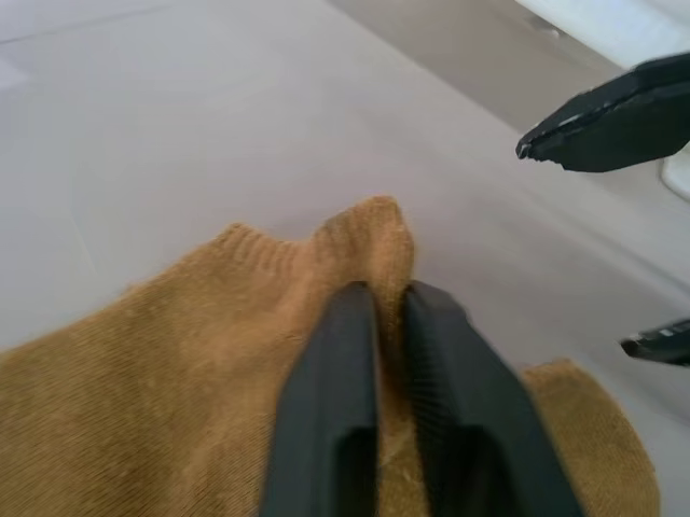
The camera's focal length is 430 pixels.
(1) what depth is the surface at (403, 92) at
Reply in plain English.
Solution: Looks like 28.3cm.
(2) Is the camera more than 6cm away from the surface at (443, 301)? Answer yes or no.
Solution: Yes.
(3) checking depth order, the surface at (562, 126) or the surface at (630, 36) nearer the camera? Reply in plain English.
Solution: The surface at (562, 126), it seems.
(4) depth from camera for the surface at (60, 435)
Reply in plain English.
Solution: It's about 8.3cm away.
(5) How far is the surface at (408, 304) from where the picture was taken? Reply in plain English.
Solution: Roughly 8.4cm.
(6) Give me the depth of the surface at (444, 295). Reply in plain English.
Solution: Depth: 8.4cm.
